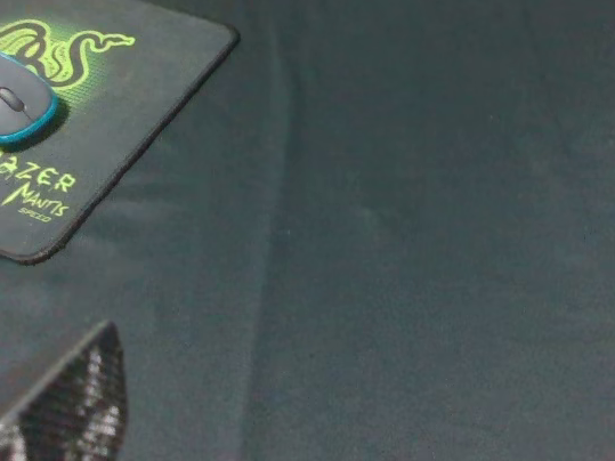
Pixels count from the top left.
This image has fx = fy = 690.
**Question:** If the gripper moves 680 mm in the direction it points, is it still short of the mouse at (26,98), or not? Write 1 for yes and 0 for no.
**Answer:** 0

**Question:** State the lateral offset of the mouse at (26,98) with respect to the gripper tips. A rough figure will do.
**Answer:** left 23 cm

